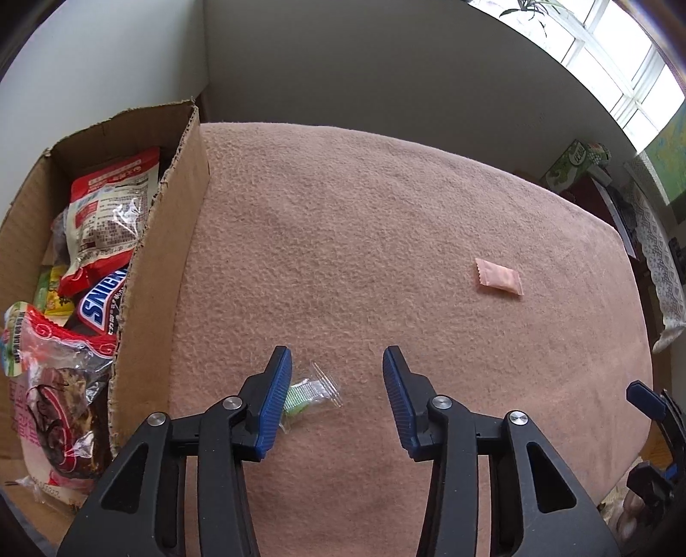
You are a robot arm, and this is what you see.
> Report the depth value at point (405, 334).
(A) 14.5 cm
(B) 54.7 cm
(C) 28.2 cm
(A) 14.5 cm
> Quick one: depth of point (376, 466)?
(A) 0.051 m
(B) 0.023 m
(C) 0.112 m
(C) 0.112 m
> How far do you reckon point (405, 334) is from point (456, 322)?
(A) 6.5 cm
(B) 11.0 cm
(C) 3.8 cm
(C) 3.8 cm
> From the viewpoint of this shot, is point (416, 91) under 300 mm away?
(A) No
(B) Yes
(A) No
